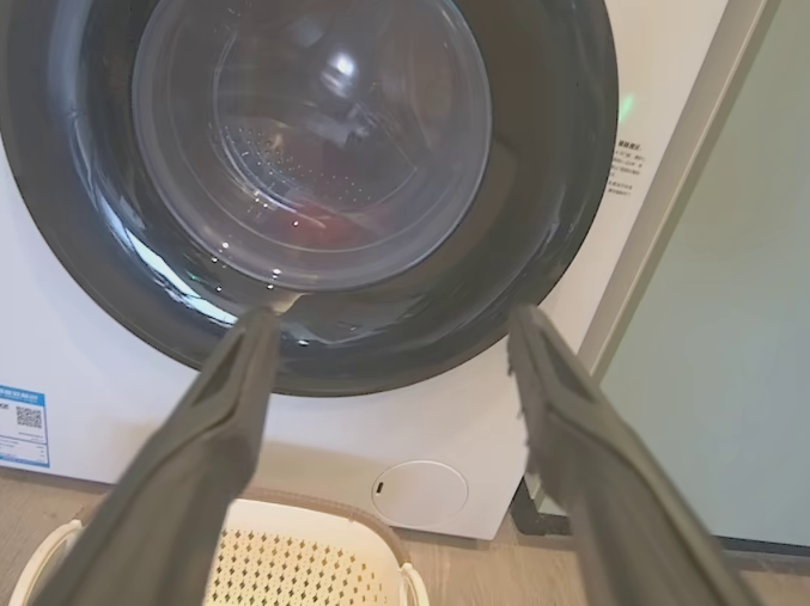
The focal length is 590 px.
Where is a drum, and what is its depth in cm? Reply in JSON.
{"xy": [269, 158], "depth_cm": 54.3}
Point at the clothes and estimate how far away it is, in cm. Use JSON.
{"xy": [324, 226], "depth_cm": 56.2}
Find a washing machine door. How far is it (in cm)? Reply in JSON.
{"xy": [310, 97], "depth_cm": 51.7}
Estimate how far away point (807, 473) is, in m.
0.725
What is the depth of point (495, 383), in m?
0.626
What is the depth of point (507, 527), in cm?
80.3
